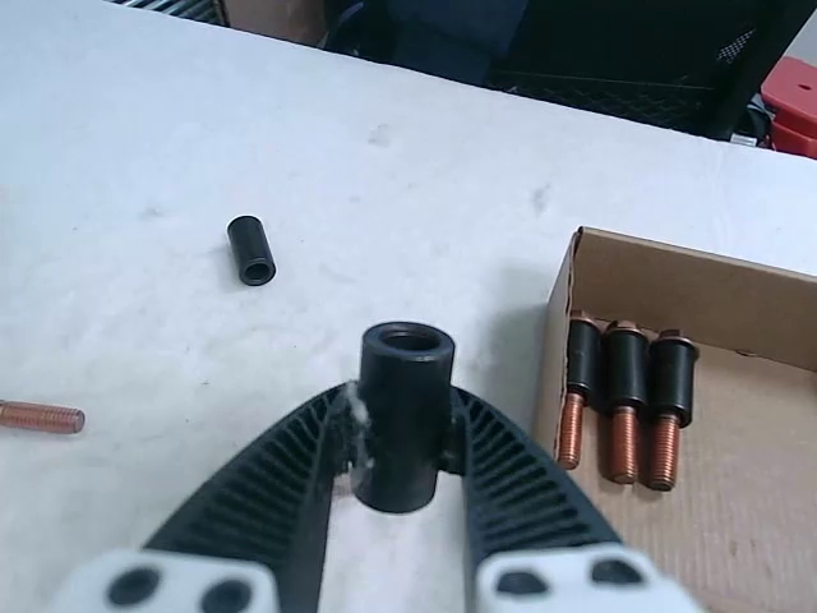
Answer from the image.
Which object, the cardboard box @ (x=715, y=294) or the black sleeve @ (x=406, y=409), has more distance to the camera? the cardboard box
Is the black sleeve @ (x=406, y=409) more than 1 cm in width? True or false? true
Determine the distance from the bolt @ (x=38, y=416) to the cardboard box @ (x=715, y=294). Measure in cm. roughly 27.9 cm
